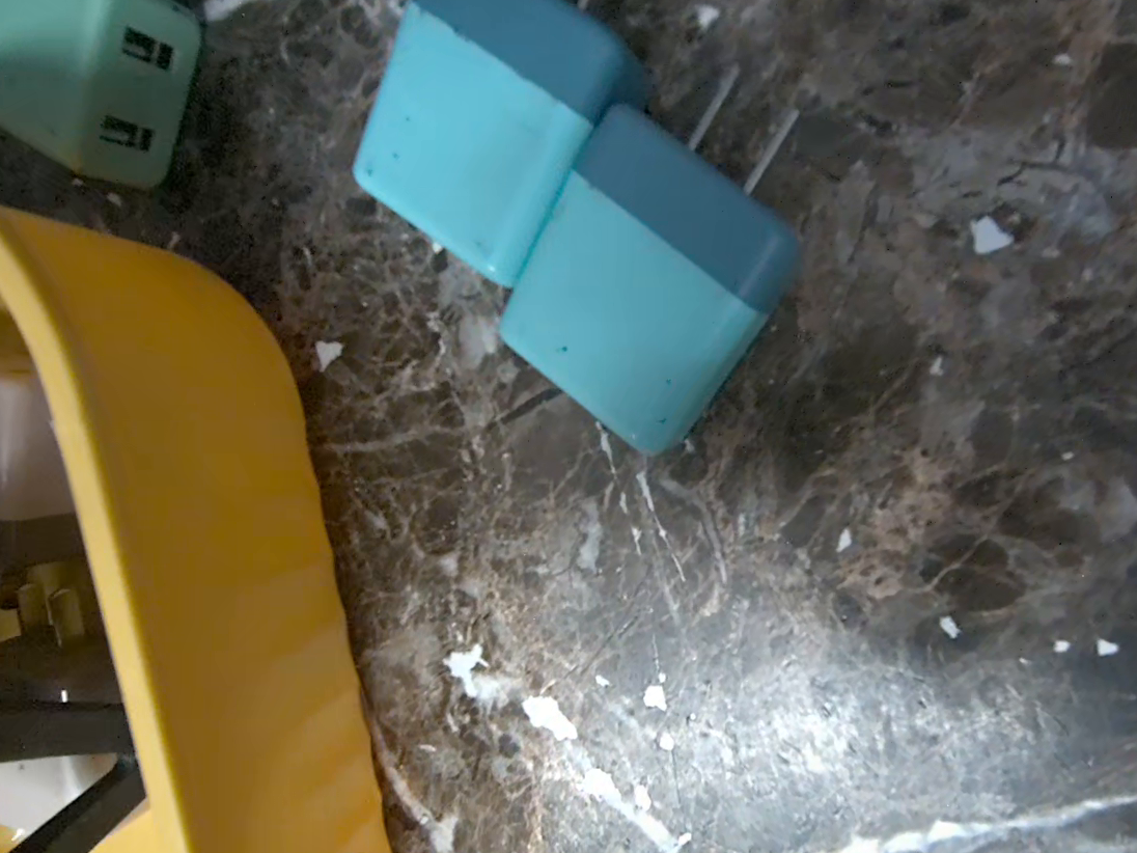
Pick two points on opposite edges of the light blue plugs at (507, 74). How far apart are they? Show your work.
Physical size ≈ 4.0 cm
Opposite edges: (409, 3), (591, 134)
Size in the image = √((591 − 409)² + (134 − 3)²) = 224 px
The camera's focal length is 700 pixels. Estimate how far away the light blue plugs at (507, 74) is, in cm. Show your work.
Distance = focal length × physical size ÷ size in the image = 700 × 4.0 ÷ 224 = 12.5 cm
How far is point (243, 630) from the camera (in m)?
0.131
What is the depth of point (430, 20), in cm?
12.5
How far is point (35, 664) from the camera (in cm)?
17.6
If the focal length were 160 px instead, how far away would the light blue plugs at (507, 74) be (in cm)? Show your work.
Distance = focal length × physical size ÷ size in the image = 160 × 4.0 ÷ 224 = 2.9 cm
